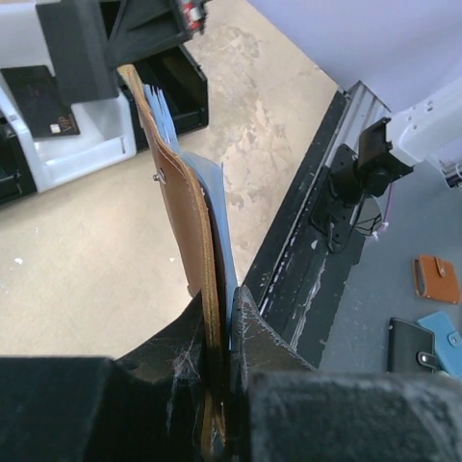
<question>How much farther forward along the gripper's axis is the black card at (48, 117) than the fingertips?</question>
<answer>12.6 inches in the pointing direction.</answer>
